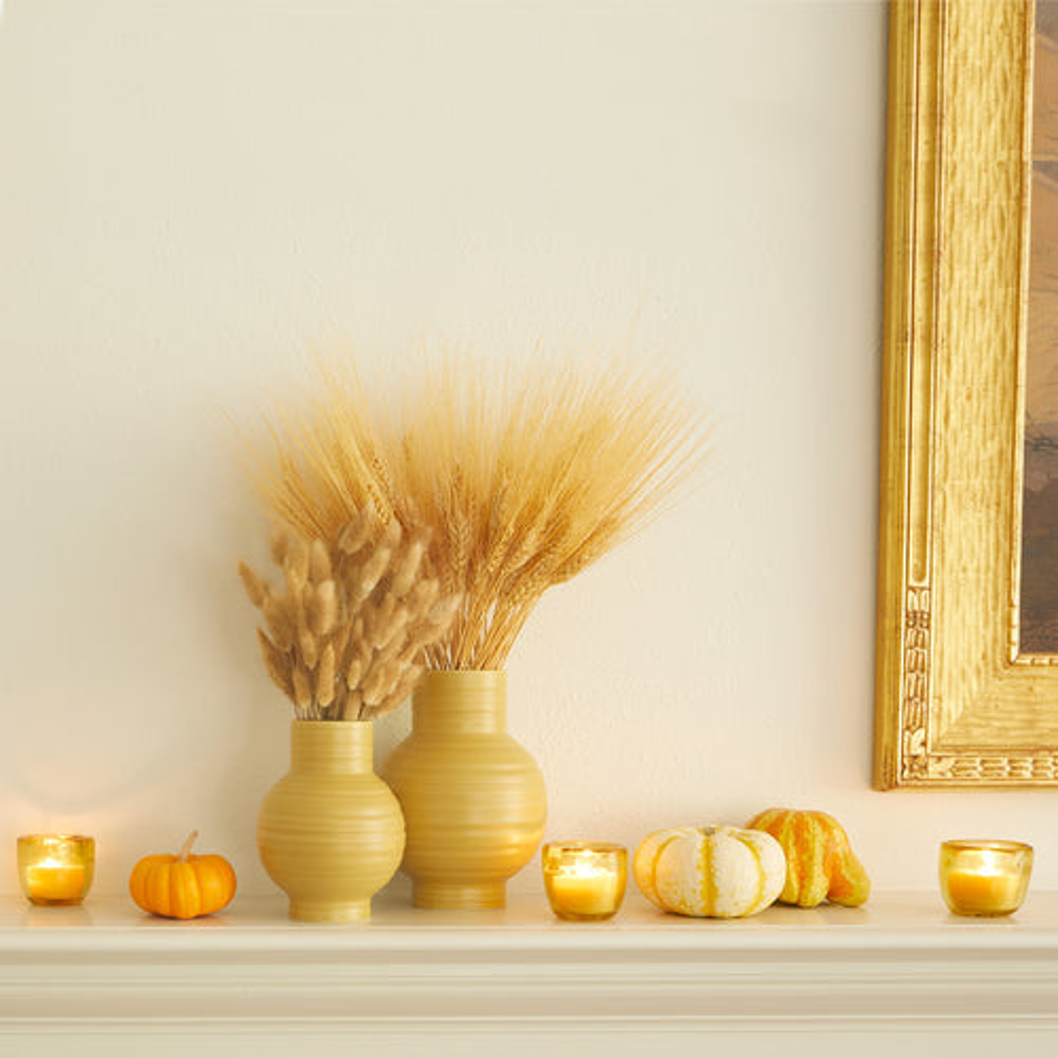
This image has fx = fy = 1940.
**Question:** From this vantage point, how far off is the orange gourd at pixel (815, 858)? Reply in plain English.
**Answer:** From where the picture was taken, the orange gourd at pixel (815, 858) is about 166.5 cm away.

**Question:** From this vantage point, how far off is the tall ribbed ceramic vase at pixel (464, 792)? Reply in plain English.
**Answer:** From where the picture was taken, the tall ribbed ceramic vase at pixel (464, 792) is about 160.7 cm away.

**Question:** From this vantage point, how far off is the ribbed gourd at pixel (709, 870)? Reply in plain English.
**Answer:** From where the picture was taken, the ribbed gourd at pixel (709, 870) is about 160.4 cm away.

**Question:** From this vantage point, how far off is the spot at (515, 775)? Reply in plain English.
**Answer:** From where the picture was taken, the spot at (515, 775) is about 162.4 cm away.

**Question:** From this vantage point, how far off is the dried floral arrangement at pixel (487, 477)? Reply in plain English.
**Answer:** From where the picture was taken, the dried floral arrangement at pixel (487, 477) is about 168.4 cm away.

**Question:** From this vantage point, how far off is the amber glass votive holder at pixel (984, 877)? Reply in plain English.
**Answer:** From where the picture was taken, the amber glass votive holder at pixel (984, 877) is about 162.7 cm away.

